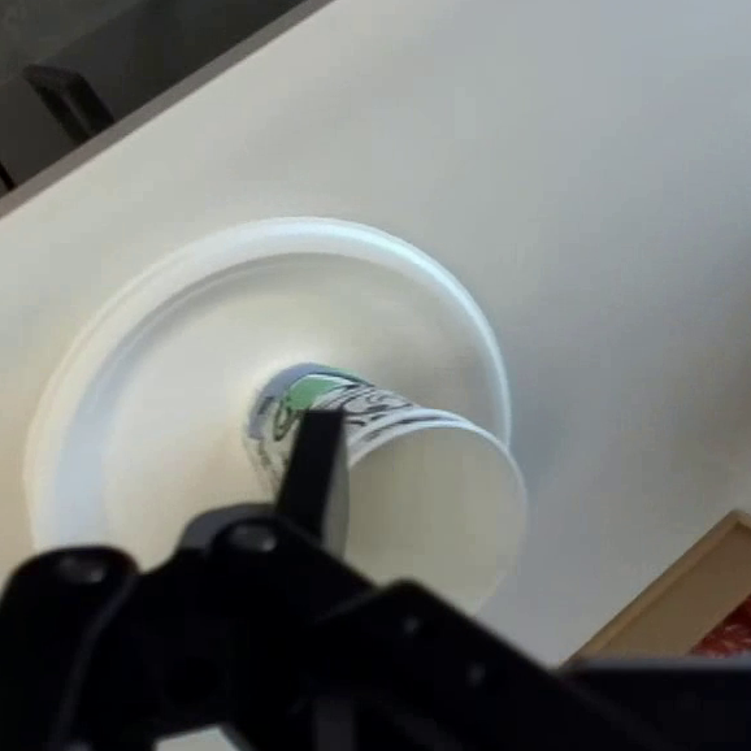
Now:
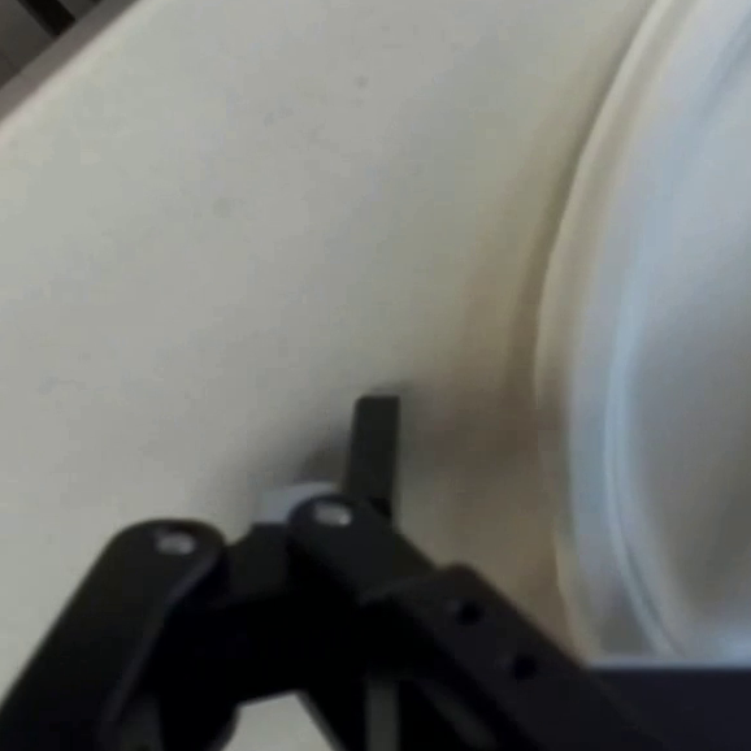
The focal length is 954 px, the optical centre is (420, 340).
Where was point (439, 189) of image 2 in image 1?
[0, 387]
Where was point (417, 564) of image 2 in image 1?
on the gripper
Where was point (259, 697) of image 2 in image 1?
on the gripper
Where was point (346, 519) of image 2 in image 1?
on the gripper
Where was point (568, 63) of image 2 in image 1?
[70, 338]
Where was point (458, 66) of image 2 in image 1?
[11, 338]
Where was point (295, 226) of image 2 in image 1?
out of view
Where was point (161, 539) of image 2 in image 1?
on the gripper
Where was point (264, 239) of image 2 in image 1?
out of view
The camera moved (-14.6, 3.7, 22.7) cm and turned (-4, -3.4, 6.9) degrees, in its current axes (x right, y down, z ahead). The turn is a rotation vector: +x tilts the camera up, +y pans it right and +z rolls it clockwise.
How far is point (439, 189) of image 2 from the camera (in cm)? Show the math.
In image 1: (0, 387)
Lens distortion: small
Corrected for the turn = (0, 387) rotated by (4, 3.4, -6.9) degrees = (71, 366)
Disparity in x = 71 - 439 = -368 px
Pixels from centre = 71 - 420 = -349 px
Depth = (focal length * move right - pixels from centre * move ahead) / disparity = (954 * (-14.6) - (-349) * 22.7) / (-368) = (-13928.4 - (-7922.3)) / (-368) = -6006.1 / (-368) = 16.3 cm
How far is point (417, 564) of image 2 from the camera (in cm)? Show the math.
In image 1: it moves with the camera, so can't triangulate
Estimated depth ≈ 10.7 cm
